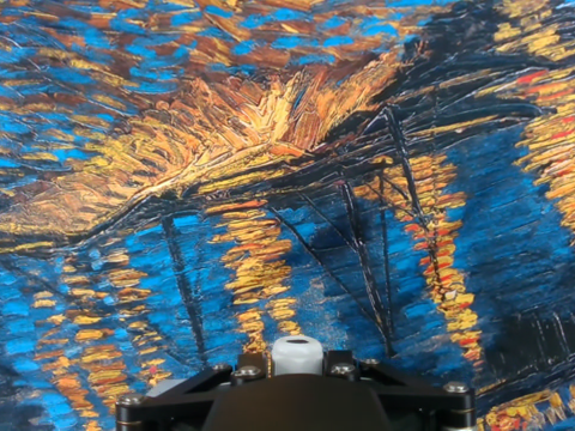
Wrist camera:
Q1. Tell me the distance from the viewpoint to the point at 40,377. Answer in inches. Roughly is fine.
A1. 21 inches

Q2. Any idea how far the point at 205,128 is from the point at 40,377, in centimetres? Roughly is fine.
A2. 29 centimetres

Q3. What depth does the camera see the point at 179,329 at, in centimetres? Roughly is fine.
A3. 53 centimetres

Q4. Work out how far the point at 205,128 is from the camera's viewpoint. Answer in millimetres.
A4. 524 millimetres

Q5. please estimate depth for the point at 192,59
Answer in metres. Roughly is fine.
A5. 0.51 metres

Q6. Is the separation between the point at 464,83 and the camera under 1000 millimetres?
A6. yes

